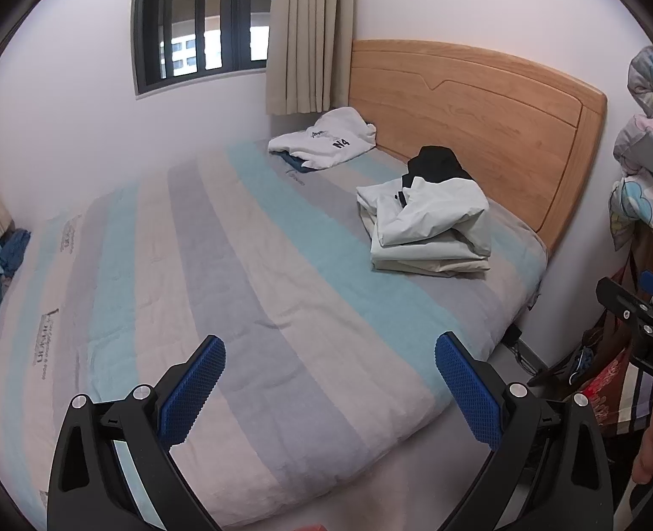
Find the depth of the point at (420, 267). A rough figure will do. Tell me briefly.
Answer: Around 53 centimeters.
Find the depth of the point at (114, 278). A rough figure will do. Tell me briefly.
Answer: Around 53 centimeters.
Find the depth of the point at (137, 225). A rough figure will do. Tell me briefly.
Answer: Around 71 centimeters.
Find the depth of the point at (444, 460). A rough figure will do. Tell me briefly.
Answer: Around 62 centimeters.
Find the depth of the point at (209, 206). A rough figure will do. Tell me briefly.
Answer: Around 79 centimeters.
